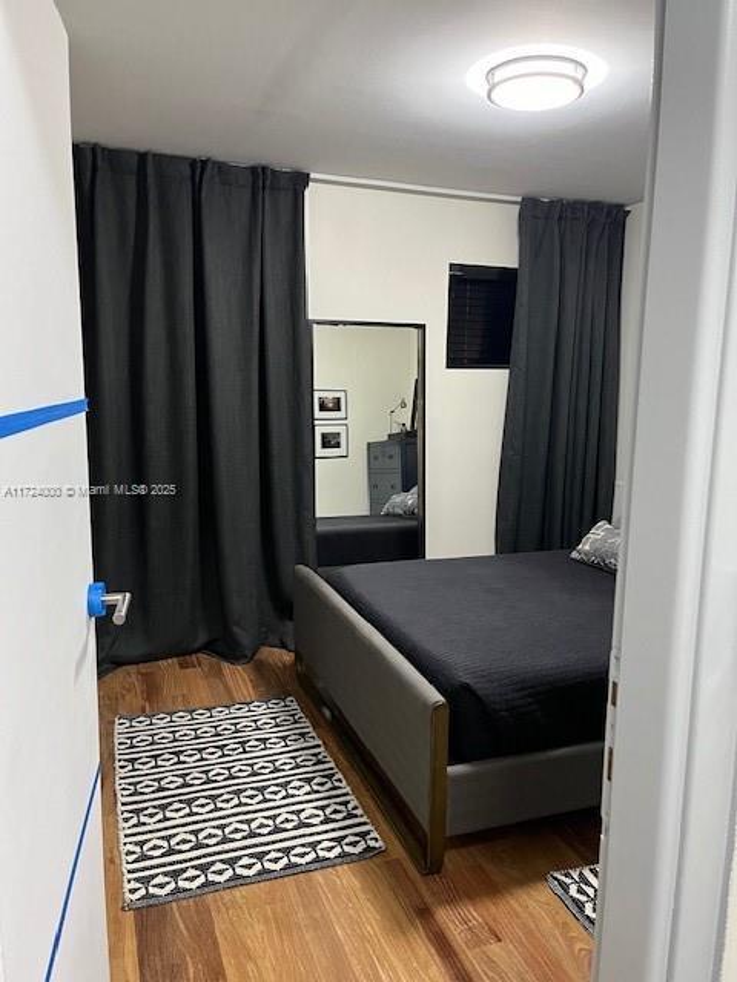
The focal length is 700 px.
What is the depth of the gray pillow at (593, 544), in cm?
346.5
